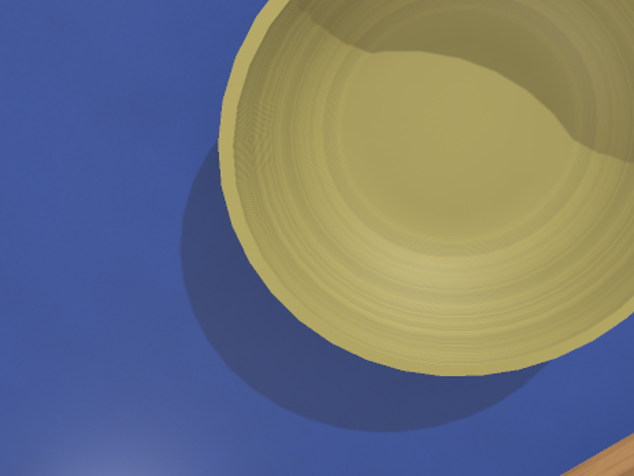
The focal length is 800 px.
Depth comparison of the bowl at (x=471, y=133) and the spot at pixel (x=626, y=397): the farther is the spot at pixel (x=626, y=397).
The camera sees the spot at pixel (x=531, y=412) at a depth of 223 millimeters.
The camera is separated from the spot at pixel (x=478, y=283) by 195 millimeters.
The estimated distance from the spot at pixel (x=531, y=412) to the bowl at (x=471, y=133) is 86 millimeters.
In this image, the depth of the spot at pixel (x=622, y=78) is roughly 172 millimeters.
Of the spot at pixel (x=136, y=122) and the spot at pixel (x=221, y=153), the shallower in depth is the spot at pixel (x=221, y=153).
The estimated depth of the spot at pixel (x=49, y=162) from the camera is 199 millimeters.
